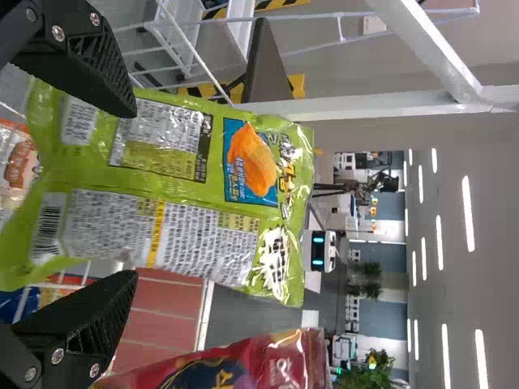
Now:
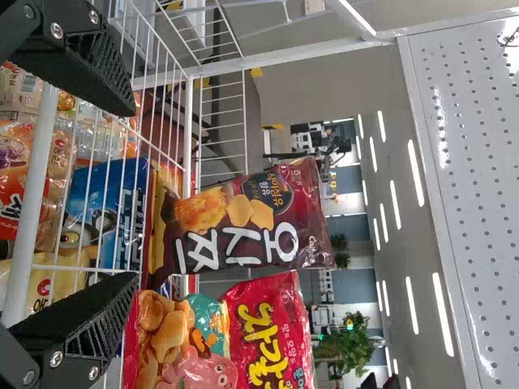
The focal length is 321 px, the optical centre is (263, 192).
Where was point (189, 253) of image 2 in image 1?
out of view
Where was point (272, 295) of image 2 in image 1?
out of view
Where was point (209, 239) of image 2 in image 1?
out of view
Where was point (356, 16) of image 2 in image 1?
[449, 57]
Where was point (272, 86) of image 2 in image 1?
hidden
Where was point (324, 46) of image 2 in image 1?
[376, 103]
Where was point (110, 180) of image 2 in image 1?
out of view
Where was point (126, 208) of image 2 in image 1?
out of view
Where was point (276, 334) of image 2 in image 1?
out of view
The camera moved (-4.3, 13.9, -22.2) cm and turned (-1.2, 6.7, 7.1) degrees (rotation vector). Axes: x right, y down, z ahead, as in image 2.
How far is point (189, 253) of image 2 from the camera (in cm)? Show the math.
Same point in image 1: out of view, so can't triangulate
Estimated depth ≈ 36.0 cm
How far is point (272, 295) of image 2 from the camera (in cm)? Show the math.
Same point in image 1: out of view, so can't triangulate
Estimated depth ≈ 40.6 cm
